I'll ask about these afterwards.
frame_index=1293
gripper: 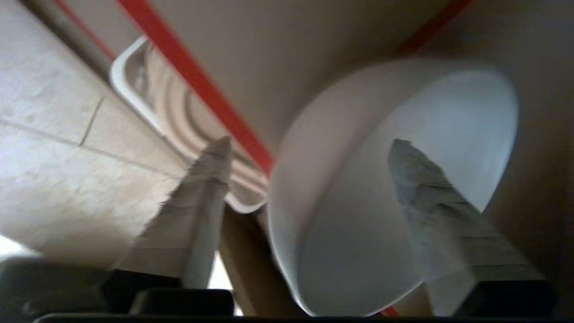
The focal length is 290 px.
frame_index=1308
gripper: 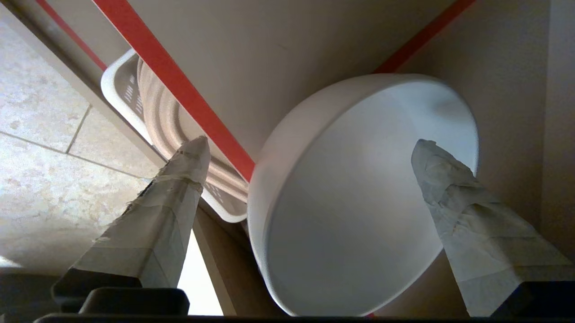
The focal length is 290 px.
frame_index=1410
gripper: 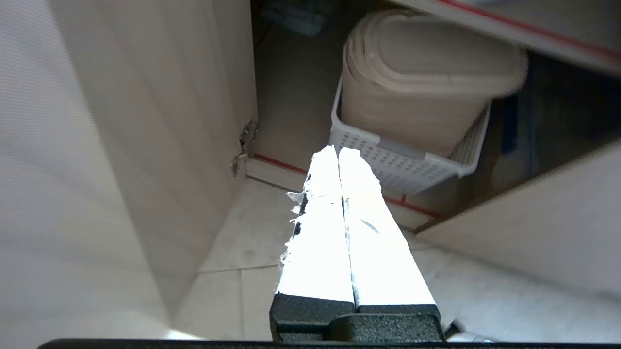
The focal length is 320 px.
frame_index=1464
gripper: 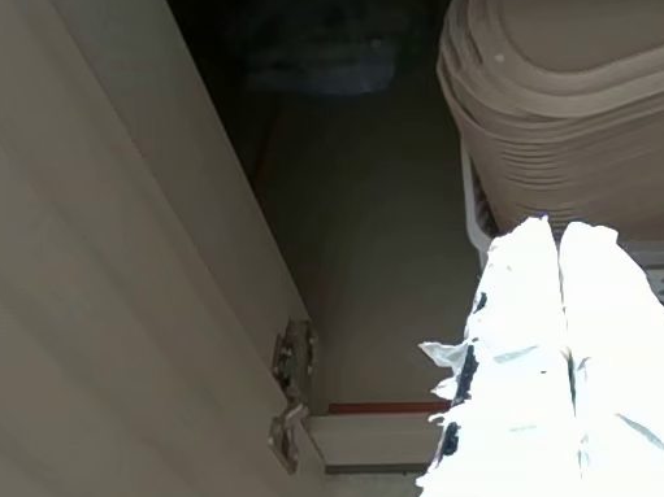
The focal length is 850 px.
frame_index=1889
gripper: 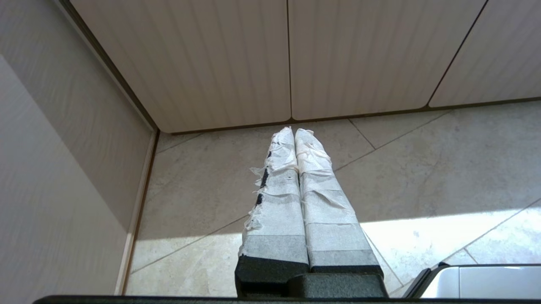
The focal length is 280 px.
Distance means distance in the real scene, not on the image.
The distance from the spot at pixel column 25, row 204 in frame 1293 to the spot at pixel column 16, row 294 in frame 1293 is 0.209 metres.
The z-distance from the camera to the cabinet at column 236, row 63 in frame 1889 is 0.667 metres.
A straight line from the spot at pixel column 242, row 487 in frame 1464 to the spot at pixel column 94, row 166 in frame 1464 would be 0.248 metres long.
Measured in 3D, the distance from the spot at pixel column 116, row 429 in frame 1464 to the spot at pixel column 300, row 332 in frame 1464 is 0.261 metres.
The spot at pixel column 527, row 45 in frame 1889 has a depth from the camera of 0.673 metres.
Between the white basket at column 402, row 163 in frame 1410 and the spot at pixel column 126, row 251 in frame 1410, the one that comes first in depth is the spot at pixel column 126, row 251 in frame 1410.
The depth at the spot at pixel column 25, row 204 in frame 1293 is 0.545 metres.
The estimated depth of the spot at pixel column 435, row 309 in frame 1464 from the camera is 0.758 metres.
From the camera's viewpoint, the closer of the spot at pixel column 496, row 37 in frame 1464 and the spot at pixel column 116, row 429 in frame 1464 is the spot at pixel column 116, row 429 in frame 1464.
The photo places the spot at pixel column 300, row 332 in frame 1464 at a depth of 0.658 metres.
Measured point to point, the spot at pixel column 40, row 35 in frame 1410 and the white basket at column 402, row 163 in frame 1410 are 0.511 metres apart.
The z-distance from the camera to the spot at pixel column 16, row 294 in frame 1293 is 0.597 metres.
